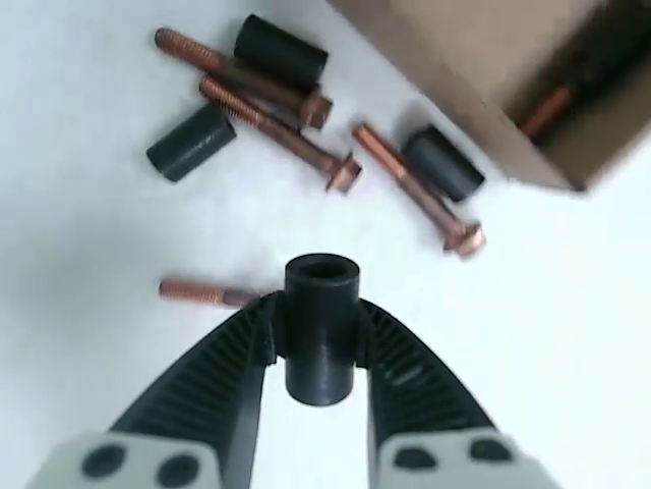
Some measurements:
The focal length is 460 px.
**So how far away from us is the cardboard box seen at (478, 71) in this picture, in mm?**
The cardboard box seen at (478, 71) appears at a camera distance of 188 mm.

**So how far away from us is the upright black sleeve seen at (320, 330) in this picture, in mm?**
The upright black sleeve seen at (320, 330) appears at a camera distance of 123 mm.

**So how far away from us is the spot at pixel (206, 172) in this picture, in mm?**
The spot at pixel (206, 172) appears at a camera distance of 198 mm.

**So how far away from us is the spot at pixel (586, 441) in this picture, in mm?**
The spot at pixel (586, 441) appears at a camera distance of 231 mm.

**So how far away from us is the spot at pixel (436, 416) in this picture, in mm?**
The spot at pixel (436, 416) appears at a camera distance of 87 mm.

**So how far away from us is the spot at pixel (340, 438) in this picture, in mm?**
The spot at pixel (340, 438) appears at a camera distance of 229 mm.

